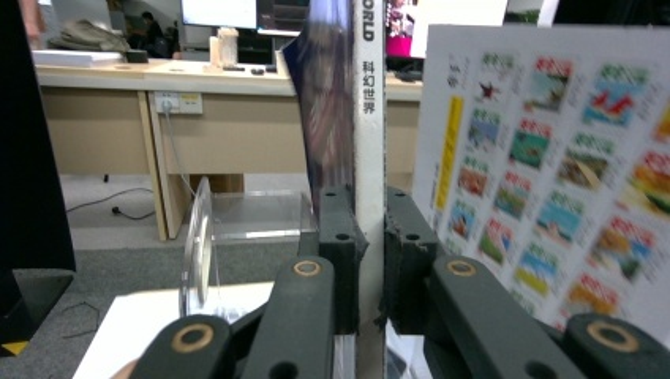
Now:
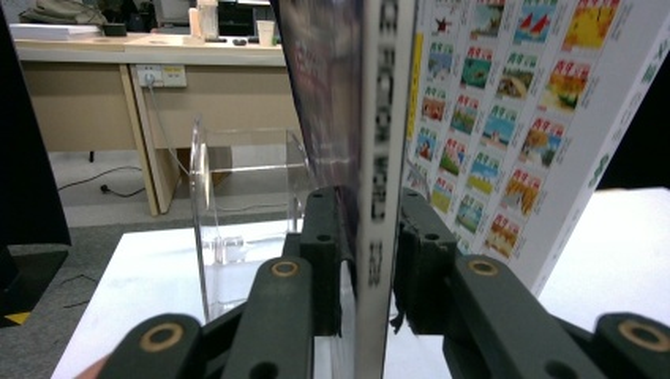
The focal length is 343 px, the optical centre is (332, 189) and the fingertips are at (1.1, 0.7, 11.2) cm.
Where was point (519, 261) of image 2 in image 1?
out of view
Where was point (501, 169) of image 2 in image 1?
[562, 269]
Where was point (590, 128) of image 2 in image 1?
out of view
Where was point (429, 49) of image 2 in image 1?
[470, 116]
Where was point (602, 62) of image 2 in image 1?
out of view
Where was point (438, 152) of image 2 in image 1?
[477, 231]
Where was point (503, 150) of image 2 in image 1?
[564, 247]
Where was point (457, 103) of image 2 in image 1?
[503, 180]
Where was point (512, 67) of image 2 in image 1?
[579, 149]
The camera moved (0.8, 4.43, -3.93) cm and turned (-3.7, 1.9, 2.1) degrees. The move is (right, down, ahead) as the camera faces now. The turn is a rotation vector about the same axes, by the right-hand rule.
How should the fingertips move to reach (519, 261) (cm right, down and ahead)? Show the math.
Match in image 1: out of view, so can't triangulate
Depth by eye ≈ 24.3 cm
Right of the camera = (x − centre x) × depth ÷ focal length = (519 − 332) × 24.3 ÷ 343 = 13.2 cm
Down from the camera = (y − centre y) × depth ÷ focal length = (261 − 189) × 24.3 ÷ 343 = 5.1 cm
From the fingertips = (right, down, depth) − fingertips = (13.2, 5.1, 24.3) − (1.1, 0.7, 11.2) = (12.1, 4.4, 13.1) cm
Is that point where the fingertips would close? no
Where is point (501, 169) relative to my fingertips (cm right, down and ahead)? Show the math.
Match in image 1: (562, 269)
Lens distortion: small
With the camera's turn undone = (562, 269) rotated by (3.7, -1.9, -2.1) degrees = (546, 237)
Parallax in y = 237 − 169 = 68 px
Pixels from centre = 237 − 189 = 48 px
Depth = (focal length × move down − pixels from centre × move ahead) ÷ parallax = (343 × 4.43 − 48 × (-3.93)) ÷ 68 = (1519.49 − (-188.64)) ÷ 68 = 1708.13 ÷ 68 = 25.1 cm
Right of the camera = (x − centre x) × depth ÷ focal length = (501 − 332) × 25.1 ÷ 343 = 12.4 cm
Down from the camera = (y − centre y) × depth ÷ focal length = (169 − 189) × 25.1 ÷ 343 = -1.5 cm
From the fingertips = (right, down, depth) − fingertips = (12.4, -1.5, 25.1) − (1.1, 0.7, 11.2) = (11.3, -2.2, 13.9) cm
Is that point where the fingertips would close? no
